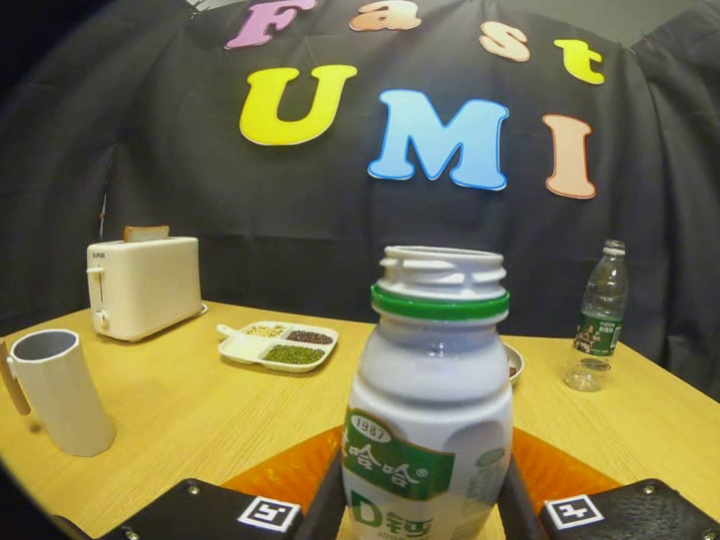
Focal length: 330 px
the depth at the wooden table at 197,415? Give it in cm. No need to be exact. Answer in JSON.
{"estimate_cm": 25}
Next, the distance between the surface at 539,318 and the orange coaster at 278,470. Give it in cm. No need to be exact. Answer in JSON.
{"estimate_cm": 78}
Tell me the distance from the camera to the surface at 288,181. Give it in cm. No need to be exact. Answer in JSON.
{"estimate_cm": 78}
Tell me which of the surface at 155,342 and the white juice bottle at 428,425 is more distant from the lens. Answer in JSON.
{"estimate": "surface at 155,342"}
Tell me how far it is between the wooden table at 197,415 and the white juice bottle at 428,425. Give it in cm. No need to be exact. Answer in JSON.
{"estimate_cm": 27}
